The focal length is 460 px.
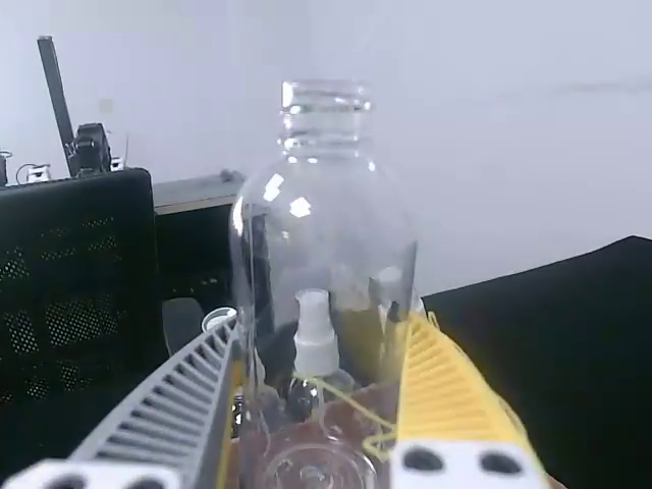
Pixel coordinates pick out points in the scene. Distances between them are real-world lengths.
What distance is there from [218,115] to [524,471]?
1.53 meters

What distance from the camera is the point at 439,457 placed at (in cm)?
7.4

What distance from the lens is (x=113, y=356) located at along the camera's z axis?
49.1 cm

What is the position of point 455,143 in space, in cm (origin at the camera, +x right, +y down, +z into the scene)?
(27.3, -18.4, 88.8)

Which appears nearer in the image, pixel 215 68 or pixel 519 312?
pixel 519 312

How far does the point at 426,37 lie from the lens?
88.8cm

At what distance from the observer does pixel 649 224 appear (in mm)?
683

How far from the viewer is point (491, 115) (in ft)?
2.70

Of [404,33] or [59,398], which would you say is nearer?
[59,398]

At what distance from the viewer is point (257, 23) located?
4.201 feet

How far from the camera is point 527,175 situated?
31.44 inches

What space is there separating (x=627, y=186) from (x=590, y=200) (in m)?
0.05

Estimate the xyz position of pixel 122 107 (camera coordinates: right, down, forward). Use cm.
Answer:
(-59.5, -41.2, 145.6)

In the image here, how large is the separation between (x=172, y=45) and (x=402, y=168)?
2.822ft

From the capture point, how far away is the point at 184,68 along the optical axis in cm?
144.0

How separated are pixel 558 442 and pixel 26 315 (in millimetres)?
500

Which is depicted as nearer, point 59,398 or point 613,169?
point 59,398

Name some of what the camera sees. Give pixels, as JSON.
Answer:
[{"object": "bottle", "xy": [323, 256]}]
